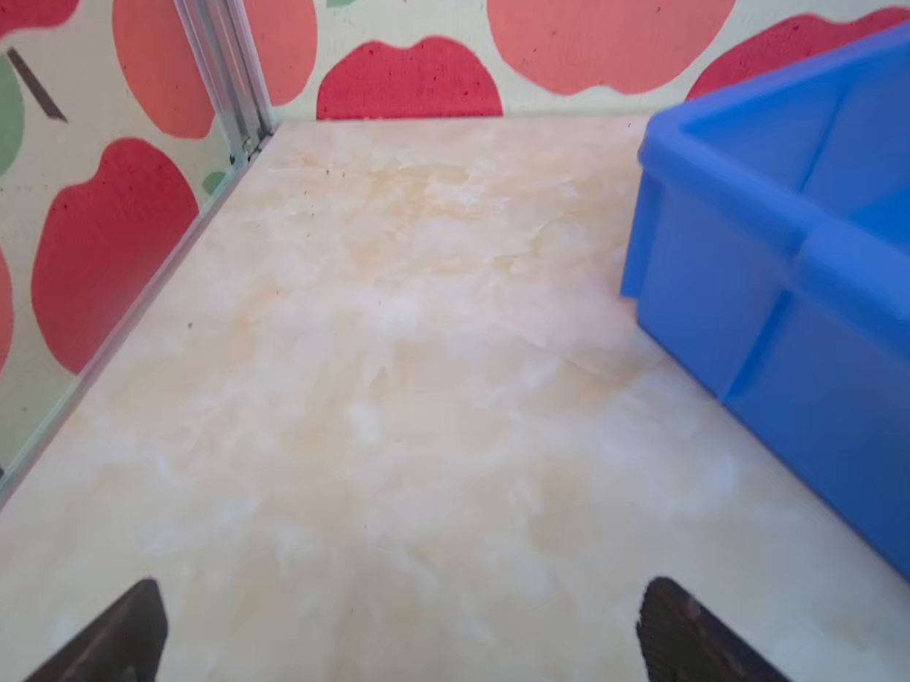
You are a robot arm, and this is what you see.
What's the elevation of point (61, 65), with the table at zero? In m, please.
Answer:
0.102
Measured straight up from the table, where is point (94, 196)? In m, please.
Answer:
0.031
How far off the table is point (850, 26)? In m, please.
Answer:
0.036
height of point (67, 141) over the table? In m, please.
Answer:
0.067
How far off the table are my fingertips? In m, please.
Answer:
0.090
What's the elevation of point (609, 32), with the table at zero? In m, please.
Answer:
0.043
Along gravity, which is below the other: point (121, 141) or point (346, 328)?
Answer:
point (346, 328)
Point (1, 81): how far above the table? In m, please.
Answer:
0.111
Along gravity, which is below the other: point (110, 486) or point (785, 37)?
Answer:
point (110, 486)
